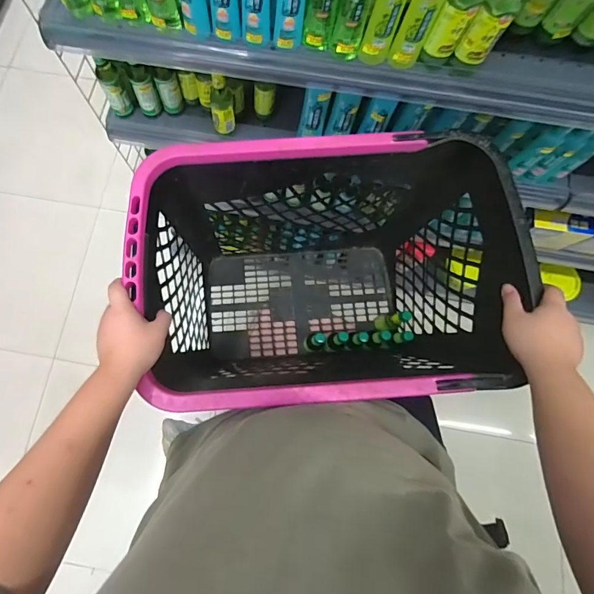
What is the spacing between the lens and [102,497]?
831mm

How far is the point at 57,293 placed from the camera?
177.1 cm

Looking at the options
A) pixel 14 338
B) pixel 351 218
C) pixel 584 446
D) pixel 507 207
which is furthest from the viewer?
pixel 14 338

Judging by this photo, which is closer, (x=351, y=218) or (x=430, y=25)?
(x=430, y=25)

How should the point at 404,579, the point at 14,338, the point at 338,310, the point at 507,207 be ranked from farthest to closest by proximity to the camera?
the point at 14,338, the point at 338,310, the point at 507,207, the point at 404,579

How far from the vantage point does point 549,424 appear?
0.460 metres

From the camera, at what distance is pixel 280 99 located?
0.713 m

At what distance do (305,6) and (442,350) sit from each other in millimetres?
625

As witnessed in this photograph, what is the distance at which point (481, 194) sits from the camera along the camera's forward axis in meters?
0.627

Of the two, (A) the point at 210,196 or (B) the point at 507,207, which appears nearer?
(B) the point at 507,207

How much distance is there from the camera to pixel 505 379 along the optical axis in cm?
54.0

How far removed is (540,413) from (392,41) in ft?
1.543

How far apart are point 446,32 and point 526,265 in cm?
32.2

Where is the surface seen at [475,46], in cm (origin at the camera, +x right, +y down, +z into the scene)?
(20.9, -29.7, 44.6)

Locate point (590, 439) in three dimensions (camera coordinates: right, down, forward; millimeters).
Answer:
(281, 133, 423)

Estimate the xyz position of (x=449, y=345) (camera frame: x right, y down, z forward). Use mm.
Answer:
(277, 83, 759)

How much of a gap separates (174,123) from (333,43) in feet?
1.286

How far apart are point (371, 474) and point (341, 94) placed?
1.734ft

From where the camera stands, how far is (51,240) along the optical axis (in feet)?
5.624

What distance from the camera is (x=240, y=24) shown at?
17.92 inches

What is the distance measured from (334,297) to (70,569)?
72.7 centimetres

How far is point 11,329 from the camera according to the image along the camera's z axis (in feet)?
5.374

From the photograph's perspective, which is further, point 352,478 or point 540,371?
point 540,371
